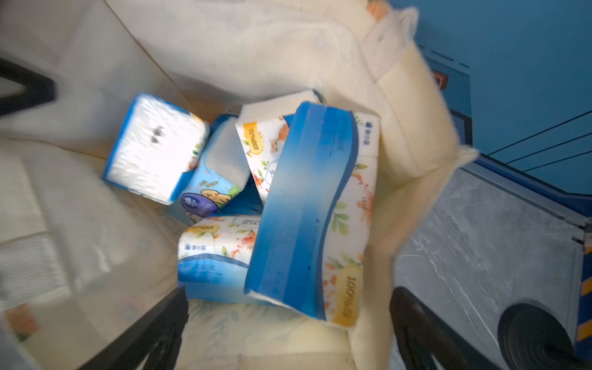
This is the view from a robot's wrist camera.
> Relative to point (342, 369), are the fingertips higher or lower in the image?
higher
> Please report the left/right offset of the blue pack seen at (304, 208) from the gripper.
0.8 cm to the right
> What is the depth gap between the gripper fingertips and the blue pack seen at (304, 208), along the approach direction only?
4.6 cm
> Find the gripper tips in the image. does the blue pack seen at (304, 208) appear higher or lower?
higher
